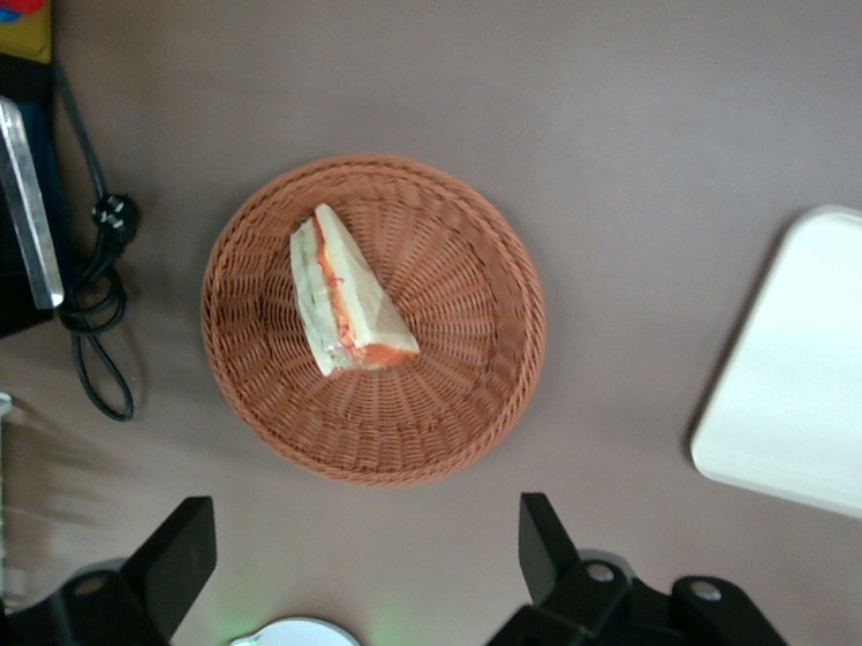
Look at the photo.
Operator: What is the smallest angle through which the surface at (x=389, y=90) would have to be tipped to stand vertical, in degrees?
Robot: 90
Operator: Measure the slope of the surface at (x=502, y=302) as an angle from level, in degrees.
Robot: 63
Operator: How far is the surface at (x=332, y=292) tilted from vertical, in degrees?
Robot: 40
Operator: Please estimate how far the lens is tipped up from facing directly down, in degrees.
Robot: 18
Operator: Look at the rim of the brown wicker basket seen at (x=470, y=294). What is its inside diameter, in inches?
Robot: 10.8
